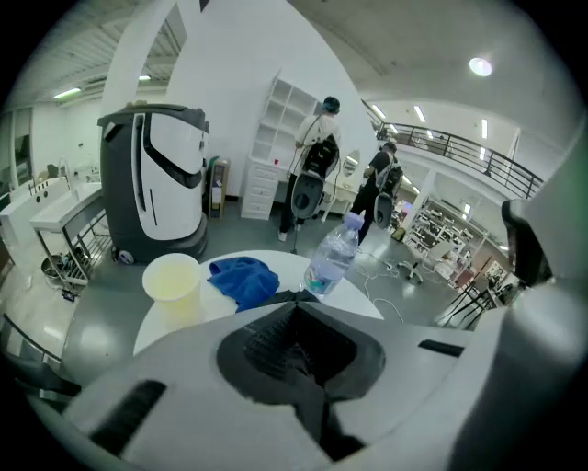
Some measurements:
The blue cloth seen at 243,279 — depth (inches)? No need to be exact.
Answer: The depth is 10 inches.
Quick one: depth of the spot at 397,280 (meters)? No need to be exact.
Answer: I'd estimate 1.76 meters.
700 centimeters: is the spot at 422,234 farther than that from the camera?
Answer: no
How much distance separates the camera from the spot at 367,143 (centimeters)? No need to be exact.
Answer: Roughly 259 centimeters from the viewpoint.
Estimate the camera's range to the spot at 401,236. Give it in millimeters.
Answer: I'd say 3682 millimeters.
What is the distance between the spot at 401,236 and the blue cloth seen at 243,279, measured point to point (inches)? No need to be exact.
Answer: That's roughly 191 inches.
